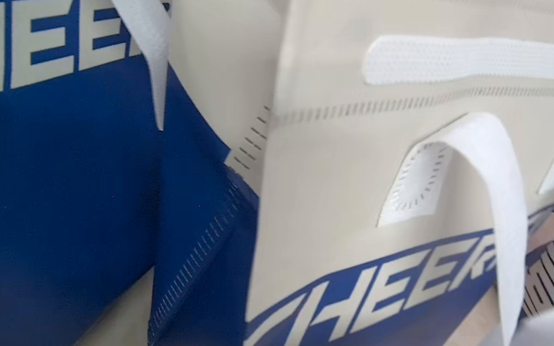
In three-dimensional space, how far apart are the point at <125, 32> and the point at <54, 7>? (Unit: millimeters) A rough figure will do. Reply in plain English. It's about 29 mm.
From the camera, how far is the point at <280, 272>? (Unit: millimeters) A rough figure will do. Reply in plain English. 106 mm or so.
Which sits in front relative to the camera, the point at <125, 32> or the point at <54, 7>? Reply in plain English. The point at <54, 7>, by the look of it.
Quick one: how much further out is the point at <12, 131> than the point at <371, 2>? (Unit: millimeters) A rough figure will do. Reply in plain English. 72 mm more distance.
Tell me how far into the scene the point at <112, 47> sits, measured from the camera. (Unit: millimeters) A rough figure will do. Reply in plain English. Close to 166 mm.
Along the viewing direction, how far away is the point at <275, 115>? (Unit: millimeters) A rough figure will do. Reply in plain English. That's 77 mm.
